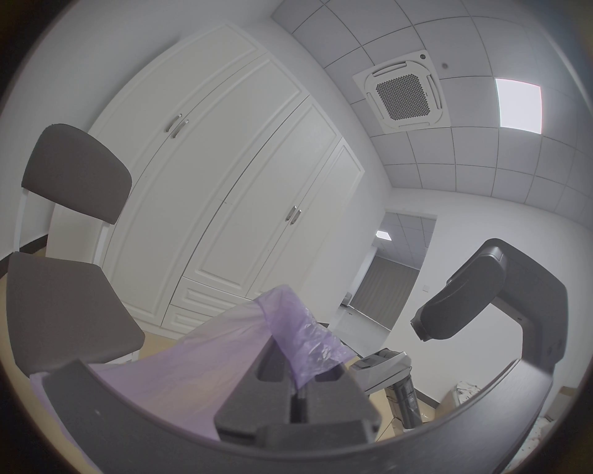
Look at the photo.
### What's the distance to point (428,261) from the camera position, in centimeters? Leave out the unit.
185.0

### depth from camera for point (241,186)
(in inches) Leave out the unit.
30.8

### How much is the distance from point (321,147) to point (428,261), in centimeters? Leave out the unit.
211.9

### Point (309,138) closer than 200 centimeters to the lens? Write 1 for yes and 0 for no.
1

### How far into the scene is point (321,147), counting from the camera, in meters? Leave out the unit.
0.999

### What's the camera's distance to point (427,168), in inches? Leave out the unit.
74.8

